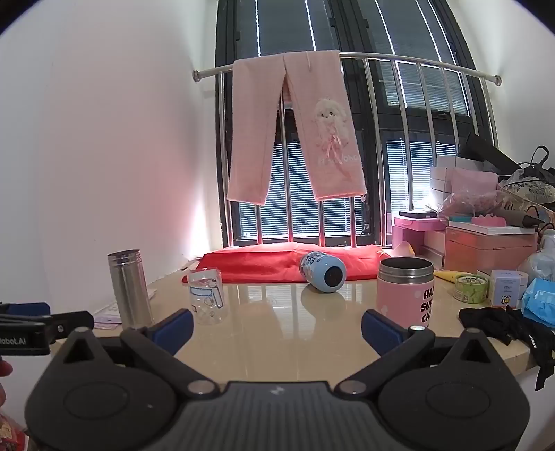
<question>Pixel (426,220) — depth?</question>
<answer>75.2 cm</answer>
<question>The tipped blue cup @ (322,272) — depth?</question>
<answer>55.0 cm</answer>
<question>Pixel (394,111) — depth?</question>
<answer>94.3 cm</answer>
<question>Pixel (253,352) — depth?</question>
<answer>34.7 cm</answer>
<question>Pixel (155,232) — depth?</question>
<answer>77.2 cm</answer>
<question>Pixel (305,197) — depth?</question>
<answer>107.6 cm</answer>
